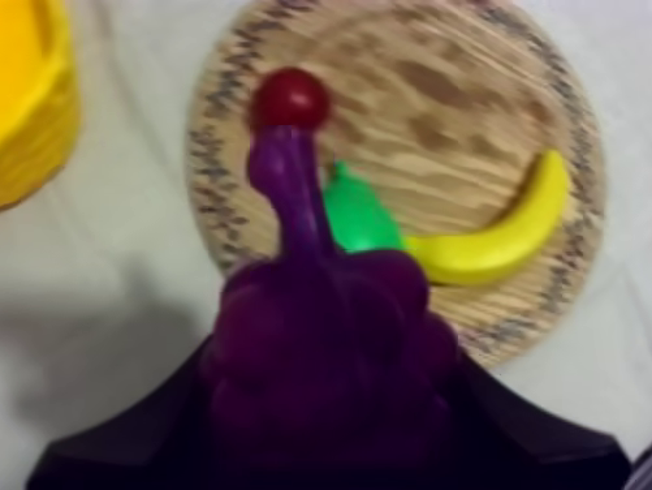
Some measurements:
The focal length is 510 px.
The camera sees pixel column 577, row 60 at a depth of 39 cm.
The range from the camera to pixel column 561, row 278 is 36 cm.
From where the picture was taken, pixel column 16, row 43 is about 32 cm away.
Relative to the camera, pixel column 497, row 138 sits at a depth of 37 cm.
The distance from pixel column 497, row 314 to pixel column 561, row 278 is 6 cm.
The z-distance from the camera to pixel column 152, row 308 is 32 cm.
